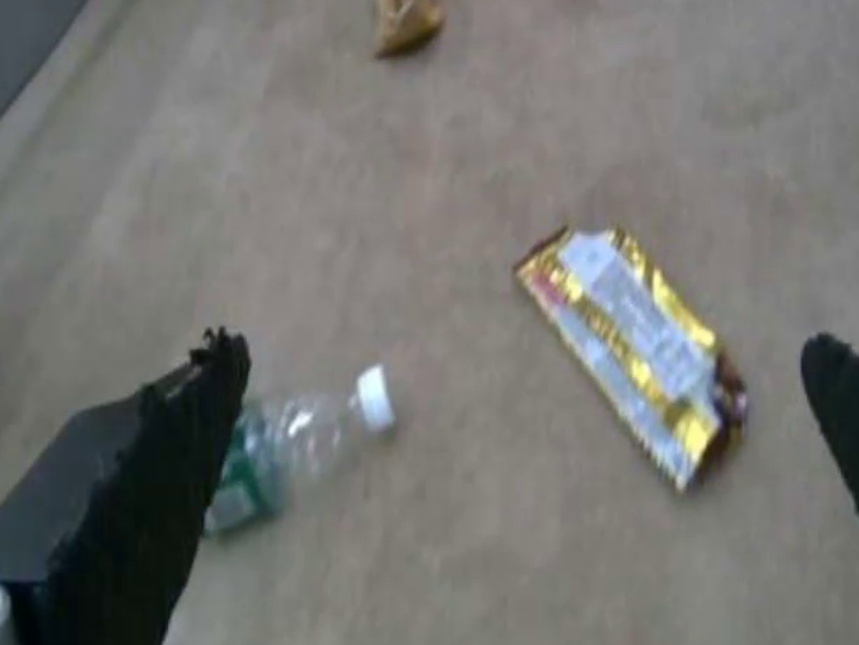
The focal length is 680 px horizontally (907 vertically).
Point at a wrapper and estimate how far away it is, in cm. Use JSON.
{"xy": [638, 354], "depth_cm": 43.7}
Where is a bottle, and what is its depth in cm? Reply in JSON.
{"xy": [296, 443], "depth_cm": 44.9}
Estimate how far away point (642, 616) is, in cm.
36.7
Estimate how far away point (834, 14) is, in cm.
56.1
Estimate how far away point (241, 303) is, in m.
0.59
